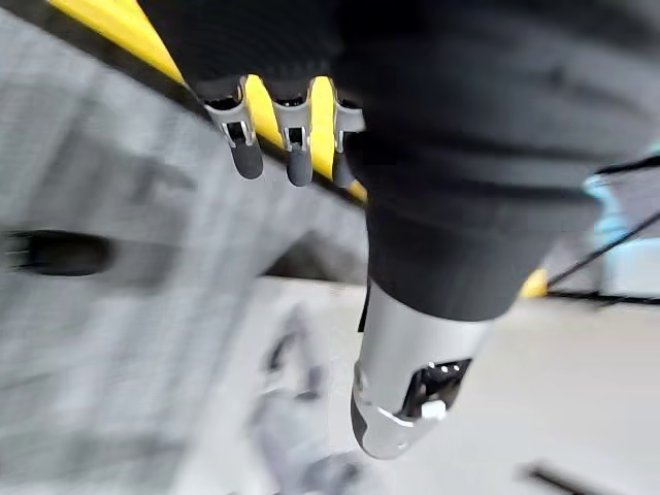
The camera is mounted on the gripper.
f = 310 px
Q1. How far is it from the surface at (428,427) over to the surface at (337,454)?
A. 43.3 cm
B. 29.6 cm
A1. B

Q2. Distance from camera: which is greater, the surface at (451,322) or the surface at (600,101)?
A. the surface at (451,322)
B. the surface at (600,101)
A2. A

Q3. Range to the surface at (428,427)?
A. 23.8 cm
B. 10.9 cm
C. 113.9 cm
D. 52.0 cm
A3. B

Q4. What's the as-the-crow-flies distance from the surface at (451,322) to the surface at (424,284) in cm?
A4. 1.4 cm

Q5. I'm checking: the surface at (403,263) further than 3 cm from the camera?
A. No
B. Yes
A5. B

